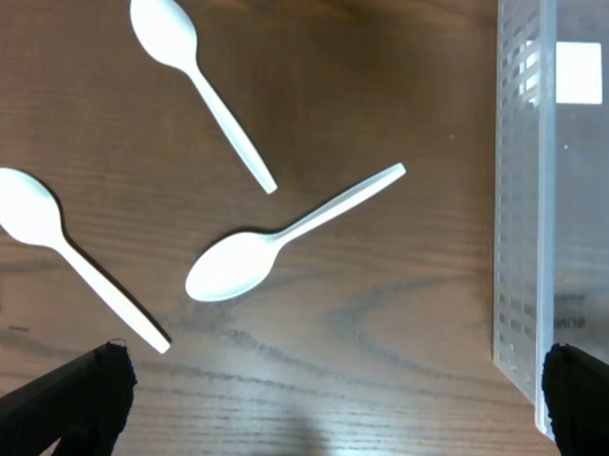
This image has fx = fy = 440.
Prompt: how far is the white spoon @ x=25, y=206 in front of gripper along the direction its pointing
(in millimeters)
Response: 196 millimeters

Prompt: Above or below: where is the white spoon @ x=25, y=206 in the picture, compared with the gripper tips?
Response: Above

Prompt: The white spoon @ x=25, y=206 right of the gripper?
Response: No

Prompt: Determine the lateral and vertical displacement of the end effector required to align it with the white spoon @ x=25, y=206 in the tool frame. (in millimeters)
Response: Left: 209 millimeters; down: 54 millimeters

